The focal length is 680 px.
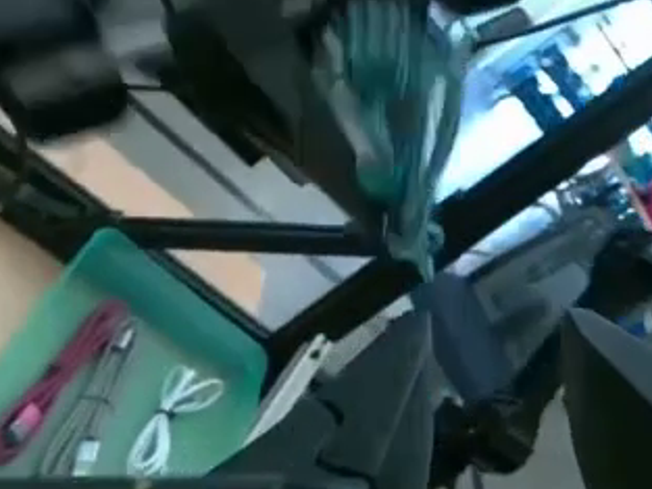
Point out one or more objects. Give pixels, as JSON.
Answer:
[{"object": "cable", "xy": [394, 105]}]

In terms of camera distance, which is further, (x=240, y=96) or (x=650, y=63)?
(x=650, y=63)

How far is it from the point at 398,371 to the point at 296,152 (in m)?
0.127

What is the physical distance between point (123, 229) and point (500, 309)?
2228 mm

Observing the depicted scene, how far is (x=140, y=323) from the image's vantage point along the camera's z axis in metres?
0.617

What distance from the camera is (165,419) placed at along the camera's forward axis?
1.890 ft

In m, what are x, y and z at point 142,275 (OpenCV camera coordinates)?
(-0.151, 0.025, 0.599)

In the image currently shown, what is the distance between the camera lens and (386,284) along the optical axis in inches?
23.89

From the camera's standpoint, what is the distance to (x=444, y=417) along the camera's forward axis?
77.6cm

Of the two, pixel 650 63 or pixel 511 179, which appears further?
pixel 511 179

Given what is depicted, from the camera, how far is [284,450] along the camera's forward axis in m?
0.065

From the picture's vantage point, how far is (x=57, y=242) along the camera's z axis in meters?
0.606

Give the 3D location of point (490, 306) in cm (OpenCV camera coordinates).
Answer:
(64.1, 24.2, 256.7)

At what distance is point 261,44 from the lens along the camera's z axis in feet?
0.642

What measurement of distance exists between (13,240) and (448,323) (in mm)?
1820

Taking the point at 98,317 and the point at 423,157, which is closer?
the point at 423,157

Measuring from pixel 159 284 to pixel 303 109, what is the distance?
44.0 centimetres

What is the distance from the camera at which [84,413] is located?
21.02 inches
